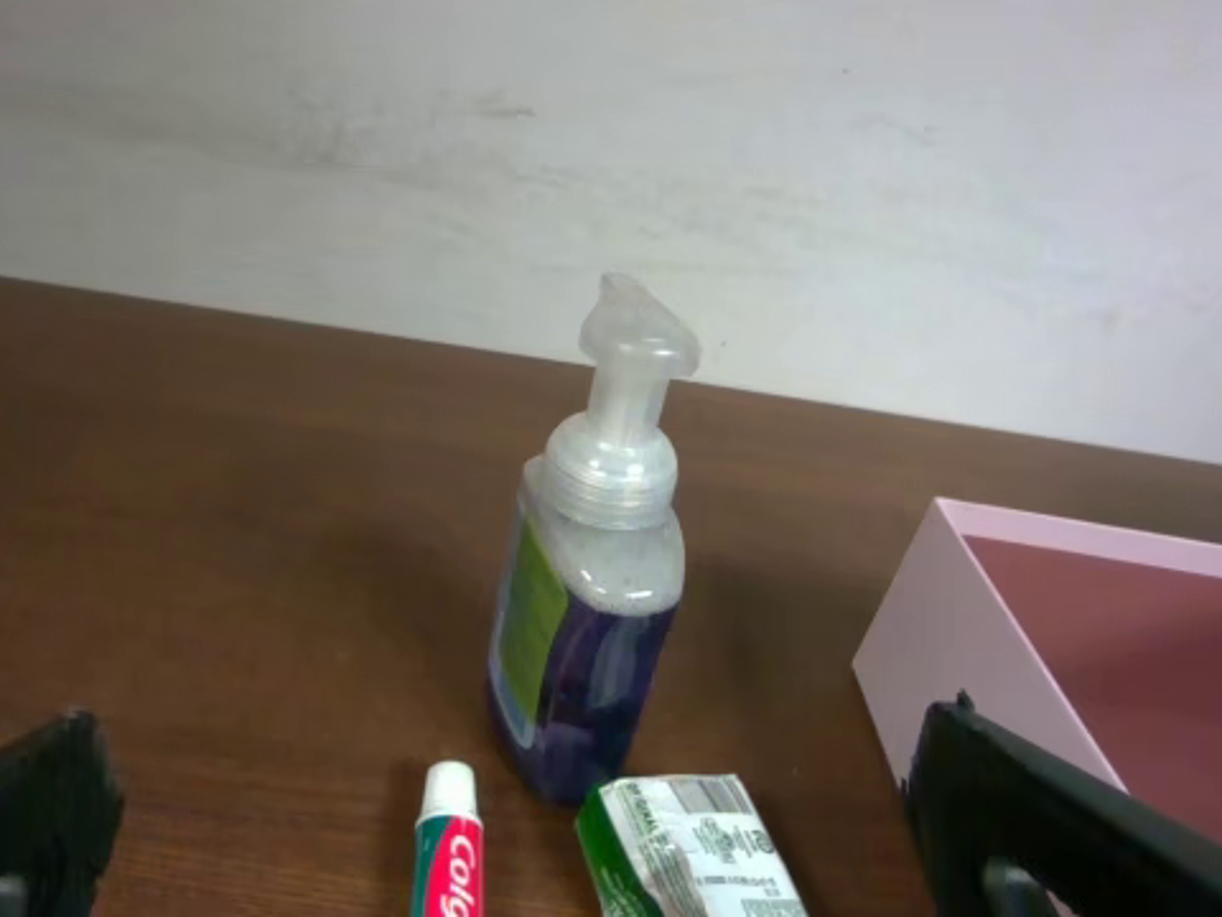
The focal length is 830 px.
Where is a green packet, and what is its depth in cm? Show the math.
Pixel: (683, 857)
Edge pixels: (584, 845), (772, 845)
Size in pixels = 772 − 584 = 188 px
Actual size ≈ 5.7 cm
Depth = focal length × actual size ÷ size in pixels = 830 × 5.7 ÷ 188 = 25.2 cm
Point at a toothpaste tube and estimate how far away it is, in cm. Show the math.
Pixel: (446, 826)
Edge pixels: (416, 839), (482, 839)
Size in pixels = 482 − 416 = 66 px
Actual size ≈ 2.0 cm
Depth = focal length × actual size ÷ size in pixels = 830 × 2.0 ÷ 66 = 25.2 cm
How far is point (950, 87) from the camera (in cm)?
52.5
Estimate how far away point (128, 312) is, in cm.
59.7
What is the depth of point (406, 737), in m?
0.31
